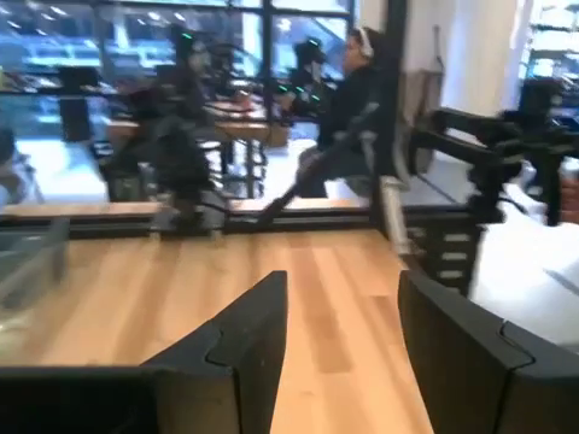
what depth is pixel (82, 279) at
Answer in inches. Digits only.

24.2

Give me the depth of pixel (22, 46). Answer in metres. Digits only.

3.720

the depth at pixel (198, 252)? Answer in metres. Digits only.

0.697

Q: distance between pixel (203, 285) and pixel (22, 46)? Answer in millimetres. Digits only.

4228

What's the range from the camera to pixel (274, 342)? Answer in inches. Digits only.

3.2

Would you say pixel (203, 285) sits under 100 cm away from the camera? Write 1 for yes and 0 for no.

1

